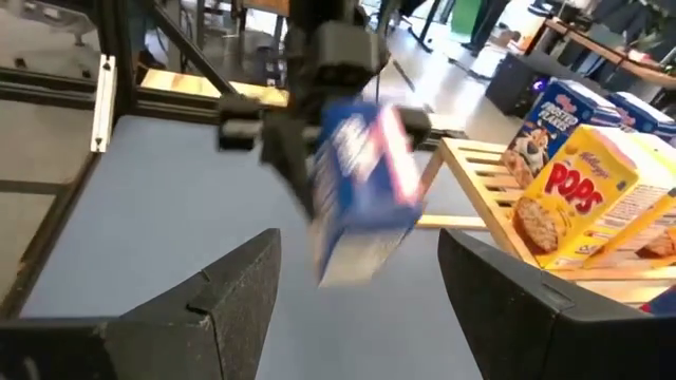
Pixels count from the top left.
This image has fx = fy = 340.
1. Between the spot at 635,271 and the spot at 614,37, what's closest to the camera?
The spot at 635,271
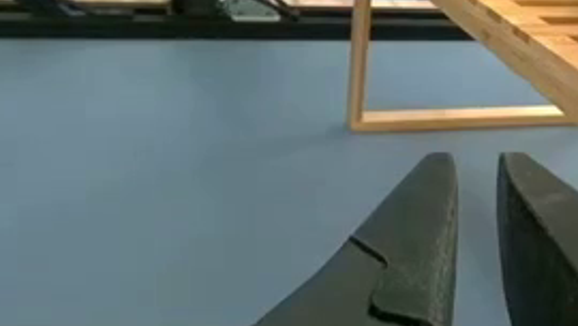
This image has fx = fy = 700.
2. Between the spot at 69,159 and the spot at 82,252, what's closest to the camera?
The spot at 82,252
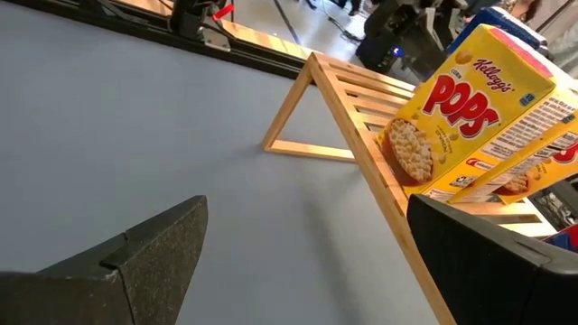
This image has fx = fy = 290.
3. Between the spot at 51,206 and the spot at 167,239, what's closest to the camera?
The spot at 167,239
